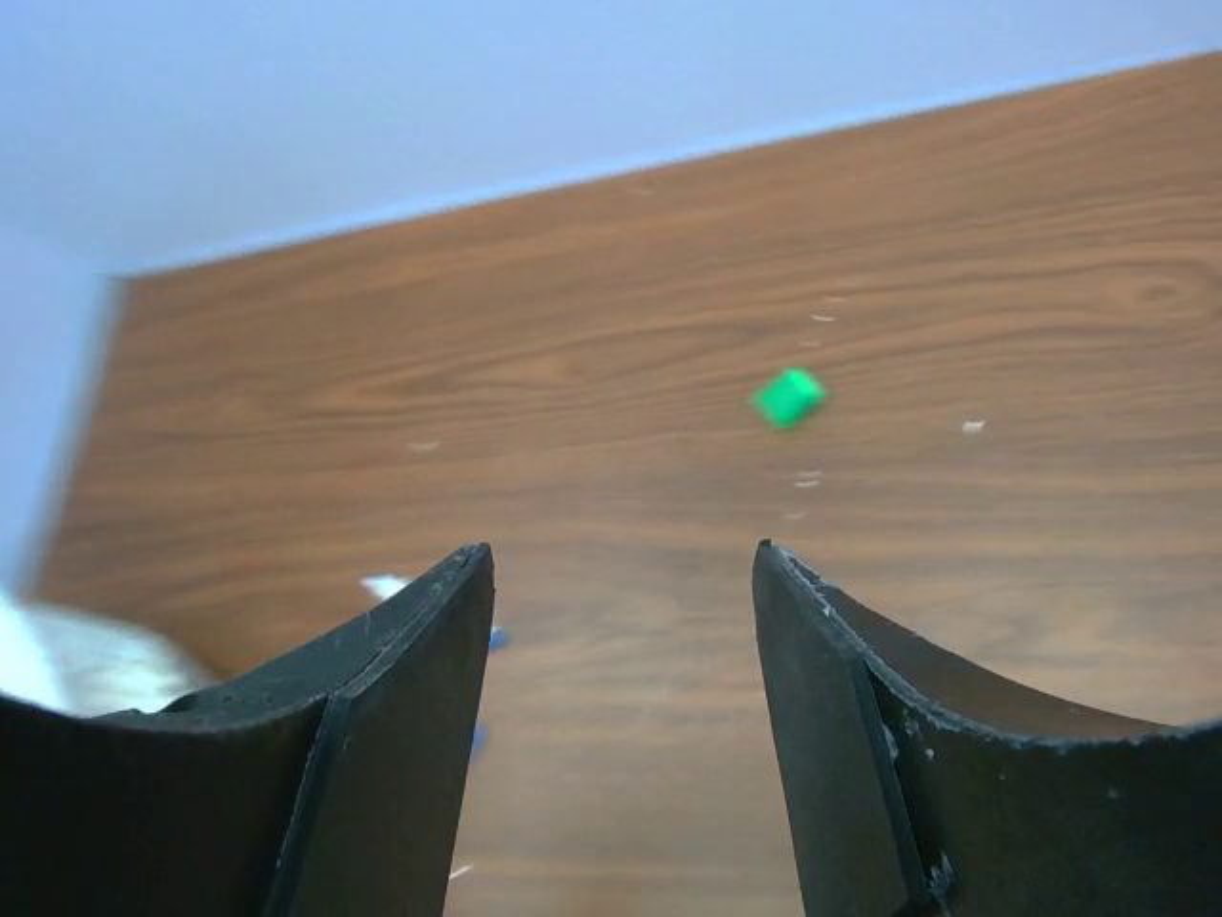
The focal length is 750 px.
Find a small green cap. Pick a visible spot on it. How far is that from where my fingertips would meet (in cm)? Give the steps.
Where the fingertips would meet: at (619, 560), depth ≈ 14.9 cm
Small green cap: at (795, 392), depth ≈ 43.4 cm
Forward = object depth - fingertip depth = 43.4 - 14.9 = 28.5 cm
Right of the fingertips ≈ 9.9 cm
Down from the fingertips ≈ -6.3 cm
Straight-line distance = √(forward² + right² + down²) = √(28.5² + 9.9² + (-6.3)²) = 30.8 cm
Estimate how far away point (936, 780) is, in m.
0.062
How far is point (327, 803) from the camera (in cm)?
6.8
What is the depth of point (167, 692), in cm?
46.4
